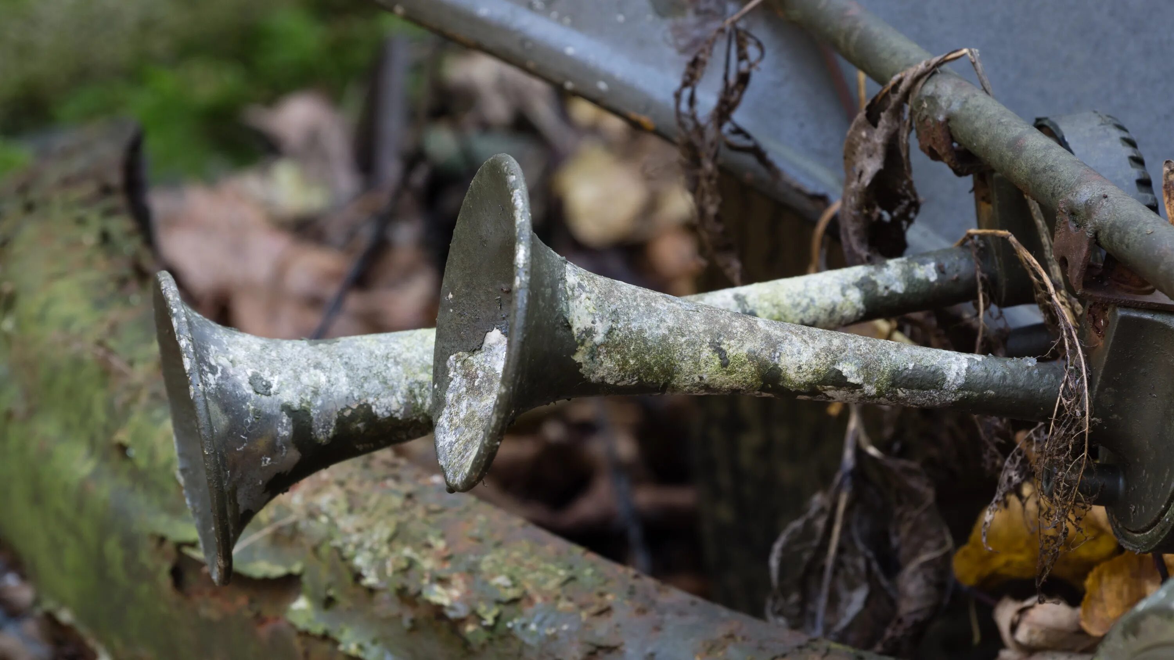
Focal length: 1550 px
**Question:** longest dimension the horn flare mouth at (481, 324)
Tell me briefly.
**Answer:** About 88 millimetres.

**Question:** How wide is the dead vine tendril at (1060, 430) where the fingers would close on it? Tell me briefly.
**Answer:** roughly 20 millimetres

**Question:** Grasp planning: width of the dried brown leaf at (716, 134)? Tell me briefly.
**Answer:** Roughly 28 millimetres.

**Question:** between the dead vine tendril at (1060, 430) and the dried brown leaf at (716, 134) which is further from camera
Tell me briefly.
**Answer:** The dried brown leaf, I'd say.

**Question:** Kindly provide the distance between the metal horn bell at (648, 342) and the dried brown leaf at (716, 134). Tell me briefly.
**Answer:** The distance is about 171 millimetres.

